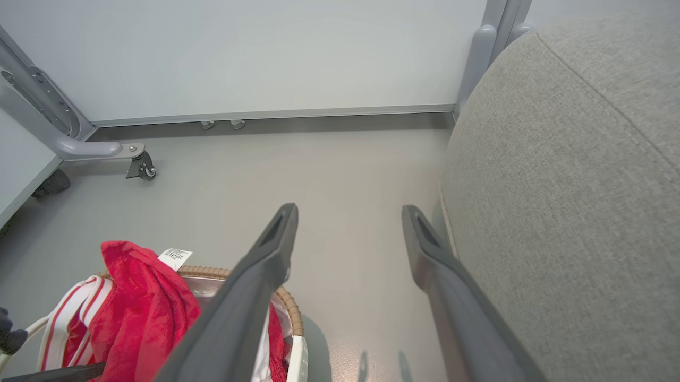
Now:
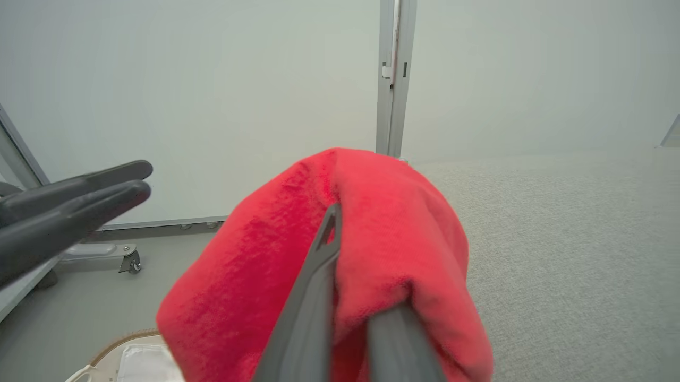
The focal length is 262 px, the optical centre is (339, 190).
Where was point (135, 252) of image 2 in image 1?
[144, 154]
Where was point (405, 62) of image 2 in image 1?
out of view
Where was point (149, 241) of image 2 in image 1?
[163, 142]
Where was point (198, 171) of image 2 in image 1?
[206, 40]
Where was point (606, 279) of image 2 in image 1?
out of view
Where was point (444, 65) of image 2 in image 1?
out of view
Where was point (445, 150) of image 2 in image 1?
[606, 14]
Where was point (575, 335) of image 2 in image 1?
out of view
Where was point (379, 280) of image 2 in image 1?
moved
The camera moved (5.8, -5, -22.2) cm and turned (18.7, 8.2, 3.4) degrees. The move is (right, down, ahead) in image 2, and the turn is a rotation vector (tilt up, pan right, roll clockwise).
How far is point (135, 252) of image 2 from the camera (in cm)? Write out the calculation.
Same point in image 1: (144, 154)
Lens distortion: small
Corrected for the turn = (144, 154) rotated by (-18.7, -8.2, -3.4) degrees = (75, 256)
Parallax in x = 75 - 135 = -60 px
Pixels from centre = 75 - 339 = -264 px
Depth = (focal length * move right - pixels from centre * move ahead) / parallax = (262 * 5.8 - (-264) * (-22.2)) / (-60) = (1519.6 - 5860.8) / (-60) = -4341.2 / (-60) = 72.4 cm
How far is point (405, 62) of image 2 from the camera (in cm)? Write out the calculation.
Same point in image 1: out of view, so can't triangulate
Estimated depth ≈ 64.6 cm
